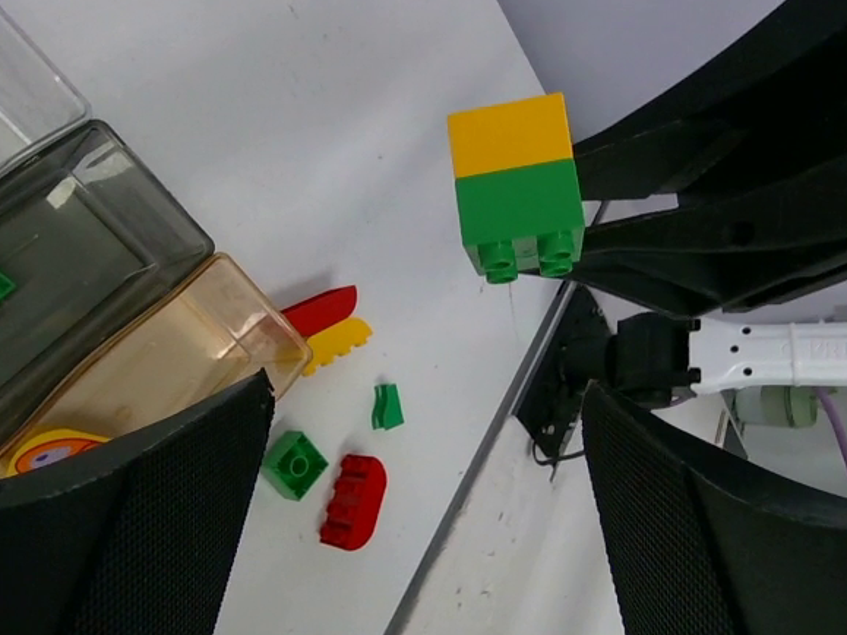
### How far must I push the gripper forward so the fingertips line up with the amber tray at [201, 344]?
12.7 centimeters

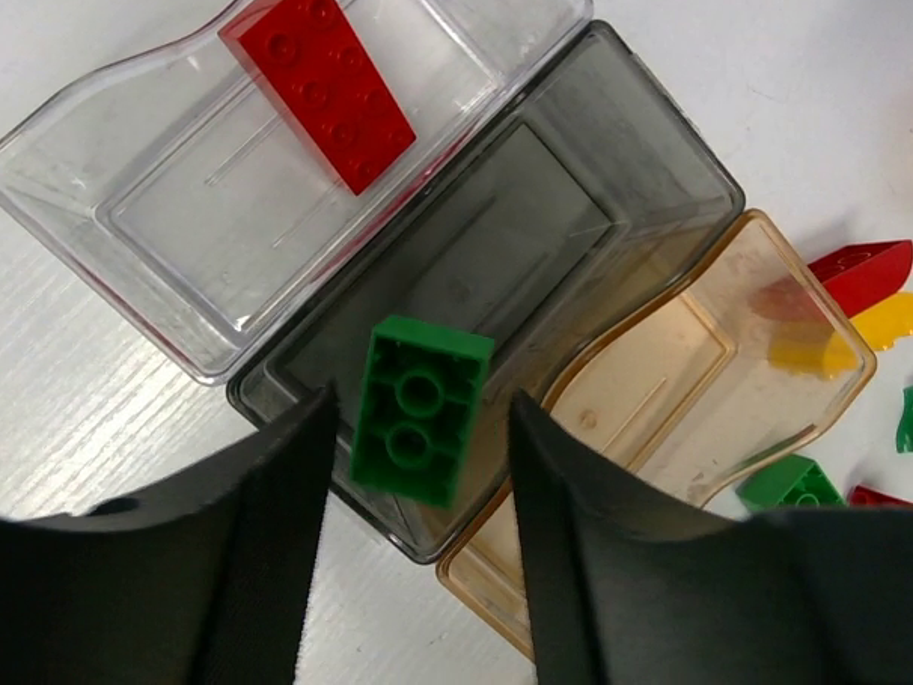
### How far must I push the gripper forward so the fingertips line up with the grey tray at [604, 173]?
12.1 centimeters

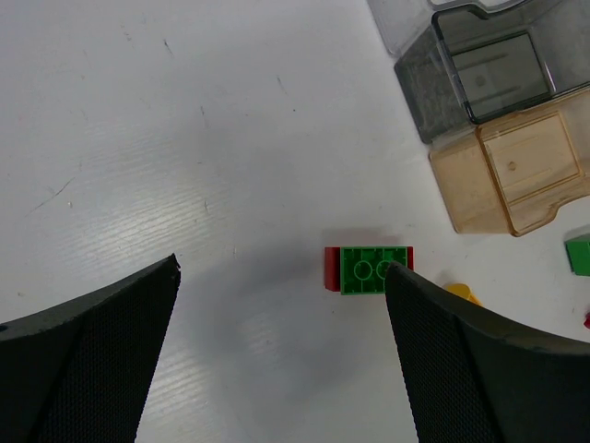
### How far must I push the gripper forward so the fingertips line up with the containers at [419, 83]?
17.9 centimeters

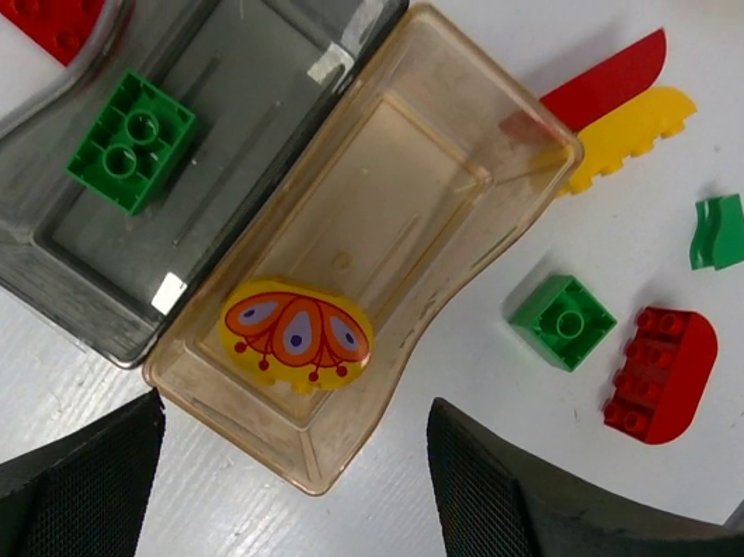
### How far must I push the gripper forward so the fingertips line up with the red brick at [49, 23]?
13.8 centimeters

